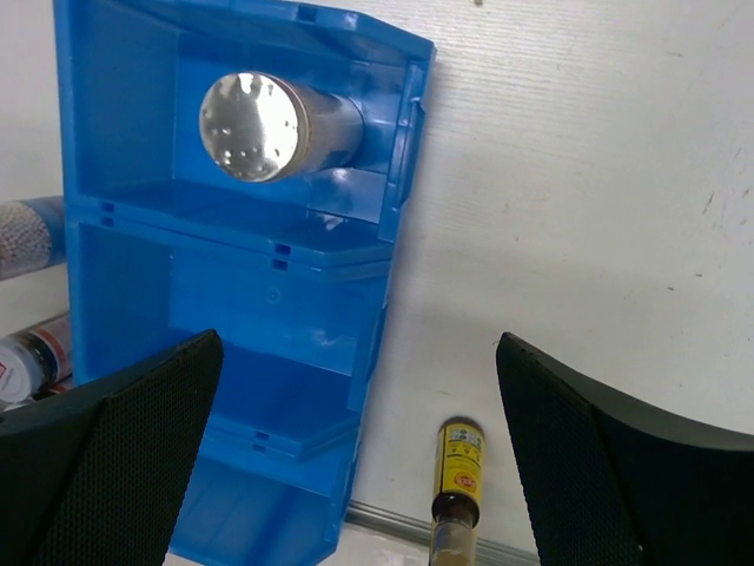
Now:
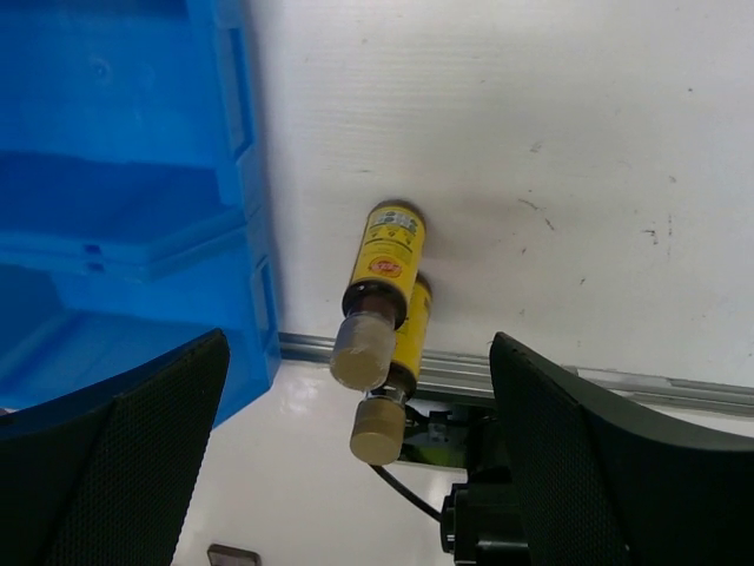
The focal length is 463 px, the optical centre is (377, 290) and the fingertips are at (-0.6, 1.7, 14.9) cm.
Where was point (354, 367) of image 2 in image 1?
[450, 564]
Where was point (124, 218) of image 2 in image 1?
[280, 411]
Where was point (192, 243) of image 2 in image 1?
[327, 439]
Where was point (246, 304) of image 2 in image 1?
[341, 481]
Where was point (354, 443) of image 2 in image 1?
out of view
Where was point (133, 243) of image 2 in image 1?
[290, 435]
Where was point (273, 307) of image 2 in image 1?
[353, 481]
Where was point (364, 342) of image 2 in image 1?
[459, 546]
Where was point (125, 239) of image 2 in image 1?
[286, 432]
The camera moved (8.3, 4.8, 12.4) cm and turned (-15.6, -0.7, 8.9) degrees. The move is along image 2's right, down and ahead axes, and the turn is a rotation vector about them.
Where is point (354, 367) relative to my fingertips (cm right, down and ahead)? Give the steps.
Same point in image 1: (450, 564)
Lens distortion: small
Corrected for the turn = (450, 564) rotated by (15.6, 0.7, -8.9) degrees = (476, 402)
Parallax in x = 476 - 354 = 122 px
Pixels from centre = 476 - 377 = 99 px
Depth = (focal length × move right - pixels from centre × move ahead) / parallax = (463 × 8.3 - 99 × 12.4) / 122 = (3842.9 - 1227.6) / 122 = 2615.3 / 122 = 21.4 cm
Right of the camera = (x - centre x) × depth / focal length = (354 - 377) × 21.4 / 463 = -1.1 cm
Down from the camera = (y - centre y) × depth / focal length = (367 - 290) × 21.4 / 463 = 3.6 cm
Offset = (right, down, depth) - fingertips = (-1.1, 3.6, 21.4) - (-0.6, 1.7, 14.9) = (-0.5, 1.9, 6.5) cm
Would closing now pinch that exact spot? no
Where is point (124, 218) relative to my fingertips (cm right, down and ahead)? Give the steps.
Same point in image 1: (280, 411)
Lens distortion: small
Corrected for the turn = (280, 411) rotated by (15.6, 0.7, -8.9) degrees = (299, 295)
Parallax in x = 299 - 124 = 175 px
Pixels from centre = 299 - 377 = -78 px
Depth = (focal length × move right - pixels from centre × move ahead) / parallax = (463 × 8.3 - (-78) × 12.4) / 175 = (3842.9 - (-967.2)) / 175 = 4810.1 / 175 = 27.5 cm
Right of the camera ≈ -15.2 cm
Down from the camera ≈ -4.3 cm
Offset = (right, down, depth) - fingertips = (-15.2, -4.3, 27.5) - (-0.6, 1.7, 14.9) = (-14.6, -6.0, 12.6) cm
Would closing now pinch that exact spot? no
